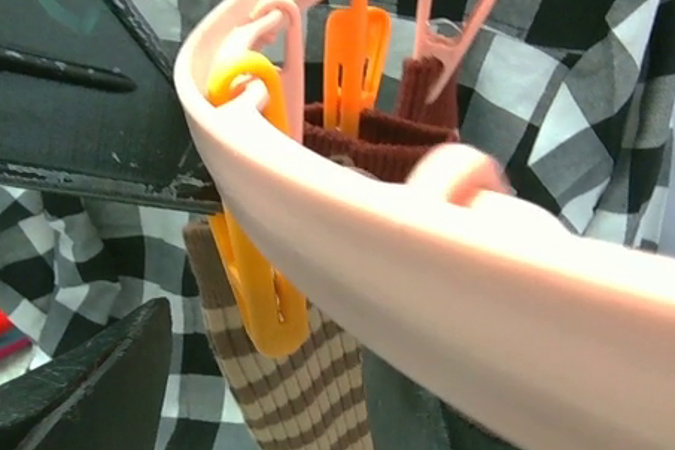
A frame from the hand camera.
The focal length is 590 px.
how far to the orange clip at x=261, y=282 from the fingertips
Round it.
2 centimeters
